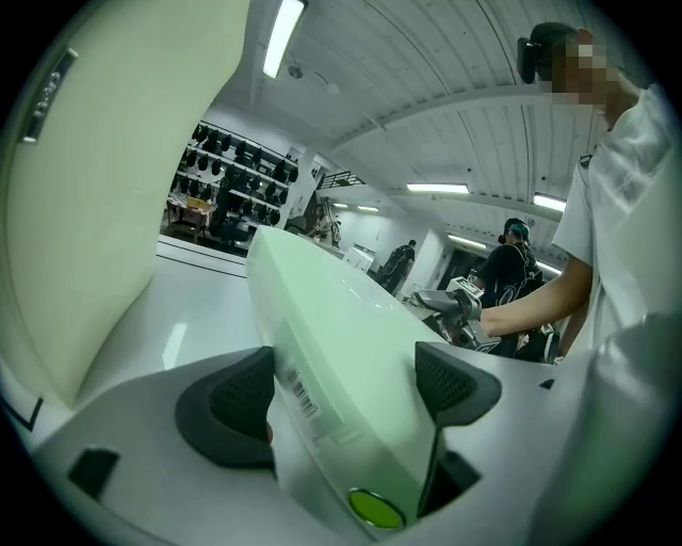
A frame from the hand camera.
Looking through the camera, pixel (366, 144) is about 2.71 m away.
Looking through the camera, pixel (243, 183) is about 2.20 m away.
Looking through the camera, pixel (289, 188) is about 2.73 m away.
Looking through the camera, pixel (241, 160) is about 2.07 m away.
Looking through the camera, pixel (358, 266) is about 0.49 m away.
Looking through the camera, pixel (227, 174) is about 1.94 m away.
